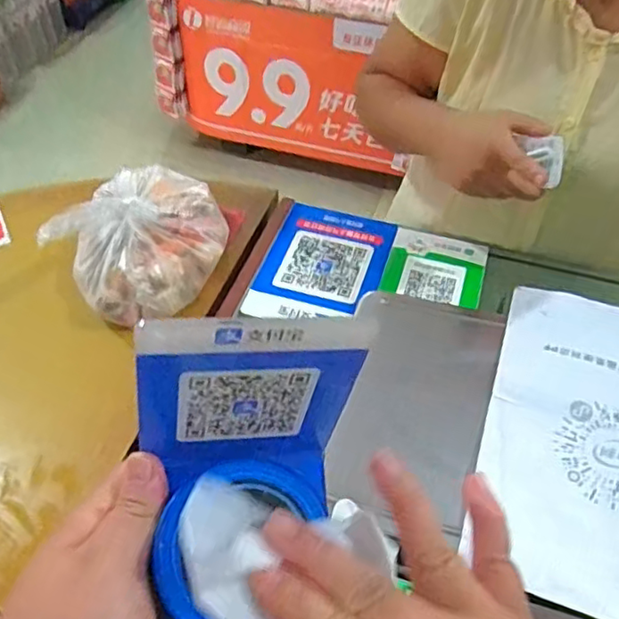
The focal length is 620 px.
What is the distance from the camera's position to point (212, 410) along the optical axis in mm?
269

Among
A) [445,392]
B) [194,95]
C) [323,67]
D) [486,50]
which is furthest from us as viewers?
[194,95]

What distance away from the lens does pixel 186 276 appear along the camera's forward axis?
735 millimetres

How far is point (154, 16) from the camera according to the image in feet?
6.896

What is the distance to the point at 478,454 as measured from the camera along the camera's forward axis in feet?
1.569

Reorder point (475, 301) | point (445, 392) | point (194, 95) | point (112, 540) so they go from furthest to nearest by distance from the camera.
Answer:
point (194, 95)
point (475, 301)
point (445, 392)
point (112, 540)

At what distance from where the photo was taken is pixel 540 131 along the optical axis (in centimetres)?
62.7

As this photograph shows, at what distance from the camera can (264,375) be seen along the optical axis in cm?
25.5

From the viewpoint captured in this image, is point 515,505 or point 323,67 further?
point 323,67

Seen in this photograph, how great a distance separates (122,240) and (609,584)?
0.588m

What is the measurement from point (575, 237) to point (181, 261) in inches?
18.33

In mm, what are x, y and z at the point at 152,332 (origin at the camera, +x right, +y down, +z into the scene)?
(-57, 8, 224)

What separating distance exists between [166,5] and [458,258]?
1.727 meters

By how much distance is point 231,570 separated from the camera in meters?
0.254

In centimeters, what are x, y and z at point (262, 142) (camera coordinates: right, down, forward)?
(-17.4, -62.0, 229.9)

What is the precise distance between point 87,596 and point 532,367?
0.407 meters

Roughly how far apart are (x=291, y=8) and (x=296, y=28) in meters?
0.069

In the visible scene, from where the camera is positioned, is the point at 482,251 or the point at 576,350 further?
the point at 482,251

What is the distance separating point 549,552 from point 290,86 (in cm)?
195.1

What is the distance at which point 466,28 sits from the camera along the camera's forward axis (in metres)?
0.675

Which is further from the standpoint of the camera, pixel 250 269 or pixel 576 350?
pixel 250 269

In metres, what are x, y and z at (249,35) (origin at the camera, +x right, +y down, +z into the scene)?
(-0.199, -0.905, 2.047)

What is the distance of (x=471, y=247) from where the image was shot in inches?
31.85
